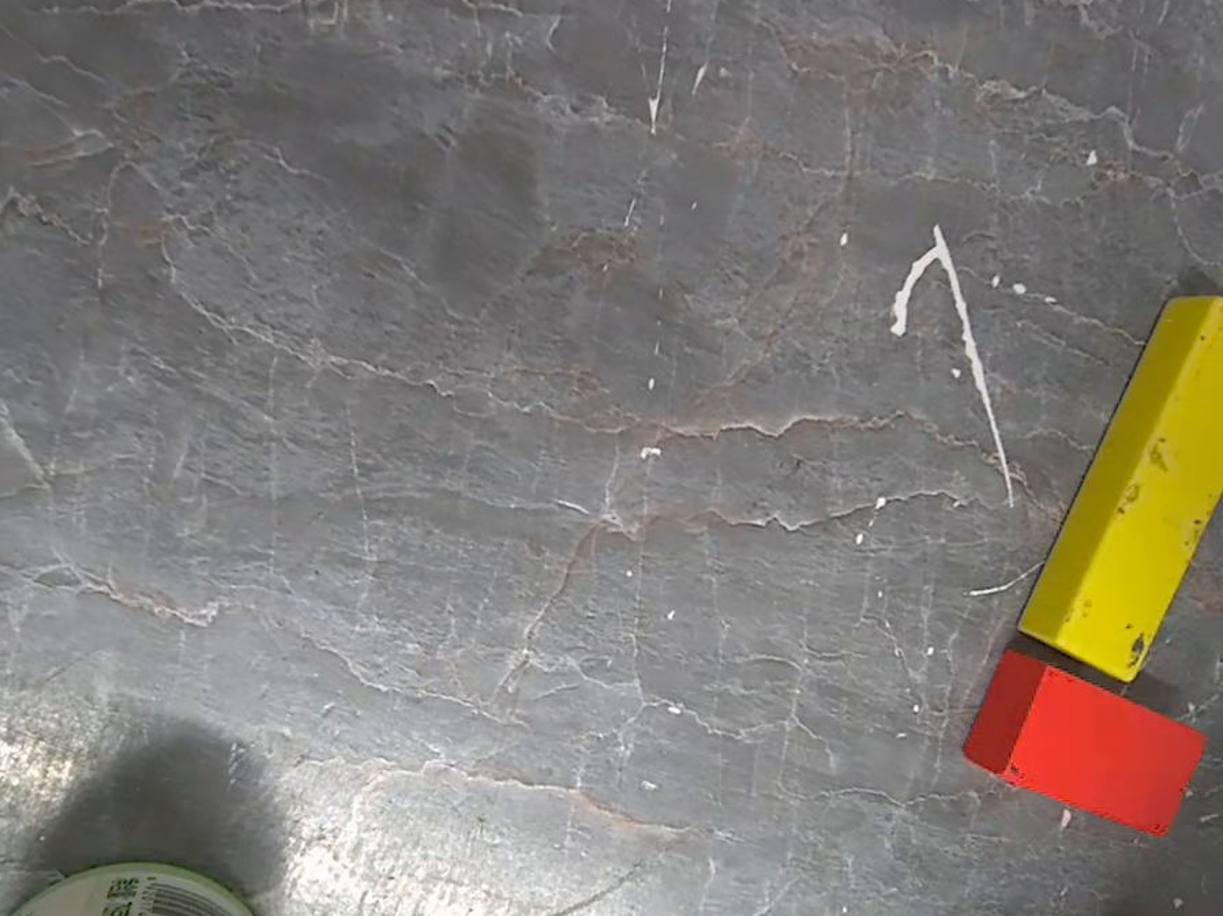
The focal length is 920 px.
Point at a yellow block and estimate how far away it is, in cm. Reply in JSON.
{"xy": [1193, 394], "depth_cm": 22.5}
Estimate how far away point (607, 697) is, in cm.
21.4
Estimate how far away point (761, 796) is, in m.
0.23
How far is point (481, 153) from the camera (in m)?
0.19
